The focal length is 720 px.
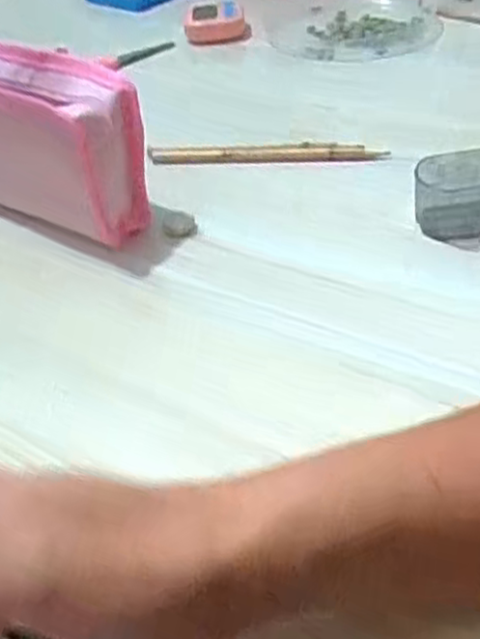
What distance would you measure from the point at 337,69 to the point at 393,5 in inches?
5.64

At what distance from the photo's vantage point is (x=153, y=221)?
1.404ft

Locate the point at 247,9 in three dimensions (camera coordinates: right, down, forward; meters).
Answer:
(0.007, -0.309, 0.722)

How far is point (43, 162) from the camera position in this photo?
411mm

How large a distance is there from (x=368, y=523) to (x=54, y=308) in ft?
0.785

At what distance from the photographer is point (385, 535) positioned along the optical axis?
0.201 metres

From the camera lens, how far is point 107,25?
32.54 inches

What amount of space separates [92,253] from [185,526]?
0.263 m

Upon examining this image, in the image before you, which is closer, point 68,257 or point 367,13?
point 68,257

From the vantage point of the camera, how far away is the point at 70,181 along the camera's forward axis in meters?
0.405

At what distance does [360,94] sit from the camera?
56.0 cm

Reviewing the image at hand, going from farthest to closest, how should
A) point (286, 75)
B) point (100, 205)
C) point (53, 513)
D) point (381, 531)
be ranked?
point (286, 75) → point (100, 205) → point (381, 531) → point (53, 513)

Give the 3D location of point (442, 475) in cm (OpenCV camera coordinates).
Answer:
(5.8, 4.5, 21.0)

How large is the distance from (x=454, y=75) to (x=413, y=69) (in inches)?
1.26

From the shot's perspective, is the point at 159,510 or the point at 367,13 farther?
the point at 367,13

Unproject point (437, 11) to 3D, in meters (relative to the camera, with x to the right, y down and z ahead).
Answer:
(0.182, -0.285, 0.681)

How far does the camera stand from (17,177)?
17.14 inches

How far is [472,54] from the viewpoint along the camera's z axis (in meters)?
0.617

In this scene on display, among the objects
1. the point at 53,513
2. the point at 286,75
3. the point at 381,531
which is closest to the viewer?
the point at 53,513

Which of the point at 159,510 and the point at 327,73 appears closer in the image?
the point at 159,510

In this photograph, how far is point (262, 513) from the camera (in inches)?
7.58

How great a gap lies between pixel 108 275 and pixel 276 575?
24.7cm

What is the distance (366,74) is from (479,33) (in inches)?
5.28
